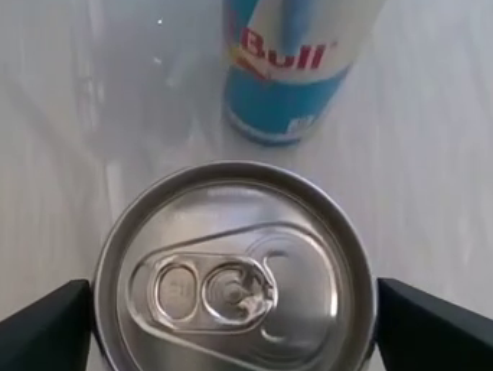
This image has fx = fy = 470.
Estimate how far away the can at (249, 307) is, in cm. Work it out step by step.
Actual size ≈ 5.7 cm
Opposite edges: (95, 307), (375, 307)
Size in the image = 375 - 95 = 280 px
Depth = focal length · actual size / size in the image = 470 · 5.7 / 280 = 9.6 cm
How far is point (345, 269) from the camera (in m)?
0.096
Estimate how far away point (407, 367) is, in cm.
9.0
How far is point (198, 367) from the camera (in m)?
0.092
